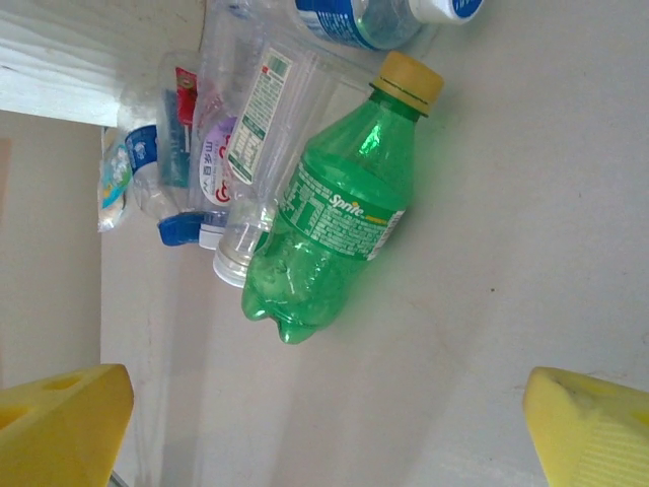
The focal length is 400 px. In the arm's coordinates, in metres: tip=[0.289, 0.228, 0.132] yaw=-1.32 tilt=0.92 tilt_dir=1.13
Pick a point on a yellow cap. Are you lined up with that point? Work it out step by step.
Yellow cap: pixel (404, 78)
Where the gripper would land if lowered vertically: (517, 333)
Gap right in the picture ≈ -0.028 m
Gap up in the picture ≈ 0.111 m
Picture right, in the arm's axes = (cos(yaw), sin(yaw)) = (cos(-1.32), sin(-1.32)) = (0.248, -0.969)
Picture up, in the arm's axes = (-sin(yaw), cos(yaw)) = (0.969, 0.248)
Move = gap right × picture right + gap up × picture up = -0.028 × (0.248, -0.969) + 0.111 × (0.969, 0.248) = (0.101, 0.055) m
Goal = tip + move = (0.289, 0.228) + (0.101, 0.055) = (0.390, 0.283) m
Length of the move = √(0.101² + 0.055²) = 0.115 m
Lined up (within 0.02 m)? 0.115 ≥ 0.02, so no
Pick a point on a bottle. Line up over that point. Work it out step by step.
Bottle: pixel (348, 193)
Where the gripper would land if lowered vertically: (517, 333)
Gap right in the picture ≈ -0.052 m
Gap up in the picture ≈ 0.062 m
Picture right, in the arm's axes = (cos(yaw), sin(yaw)) = (cos(-1.32), sin(-1.32)) = (0.248, -0.969)
Picture up, in the arm's axes = (-sin(yaw), cos(yaw)) = (0.969, 0.248)
Move = gap right × picture right + gap up × picture up = -0.052 × (0.248, -0.969) + 0.062 × (0.969, 0.248) = (0.047, 0.066) m
Goal = tip + move = (0.289, 0.228) + (0.047, 0.066) = (0.336, 0.294) m
Length of the move = √(0.047² + 0.066²) = 0.081 m
Lined up before the move (within 0.02 m)? 0.081 ≥ 0.02, so no
